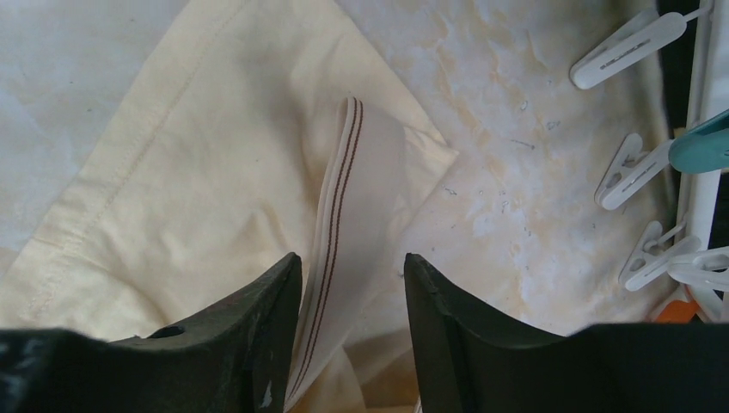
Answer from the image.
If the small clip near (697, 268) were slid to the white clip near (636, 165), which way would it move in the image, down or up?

up

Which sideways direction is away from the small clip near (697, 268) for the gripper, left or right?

left

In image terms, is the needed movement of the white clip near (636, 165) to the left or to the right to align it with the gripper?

left

